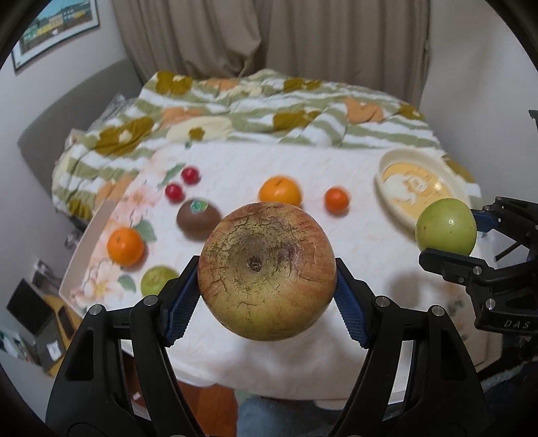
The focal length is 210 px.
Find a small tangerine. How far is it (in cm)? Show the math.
Location: (336, 201)
Opposite edges: (323, 201), (350, 201)
Apparent span = 350 - 323 = 27 px
True span ~ 3.7 cm
Distance from the camera = focal length * true span / apparent span = 210 * 3.7 / 27 = 28.8 cm
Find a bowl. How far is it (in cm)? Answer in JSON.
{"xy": [387, 161], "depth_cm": 32.3}
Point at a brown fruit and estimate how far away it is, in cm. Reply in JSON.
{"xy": [198, 219], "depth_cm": 25.2}
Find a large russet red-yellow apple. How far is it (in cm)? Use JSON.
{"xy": [266, 271], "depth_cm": 8.1}
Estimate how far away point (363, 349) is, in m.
0.167
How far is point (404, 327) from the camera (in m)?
0.057
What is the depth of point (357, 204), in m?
0.293
